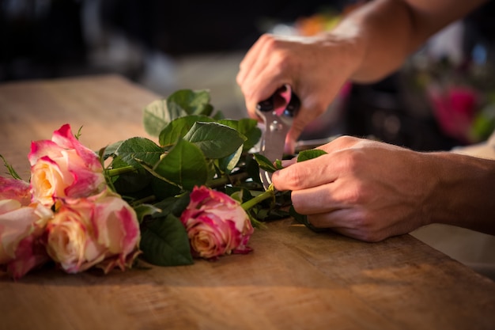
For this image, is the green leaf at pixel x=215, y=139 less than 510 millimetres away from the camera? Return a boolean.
False
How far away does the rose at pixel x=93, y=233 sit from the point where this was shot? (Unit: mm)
793
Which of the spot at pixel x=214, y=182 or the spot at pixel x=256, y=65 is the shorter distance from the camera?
spot at pixel x=214, y=182
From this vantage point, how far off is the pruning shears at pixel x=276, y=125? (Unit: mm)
1046
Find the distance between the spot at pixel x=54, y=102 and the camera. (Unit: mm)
1376
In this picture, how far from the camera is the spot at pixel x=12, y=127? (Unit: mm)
1236
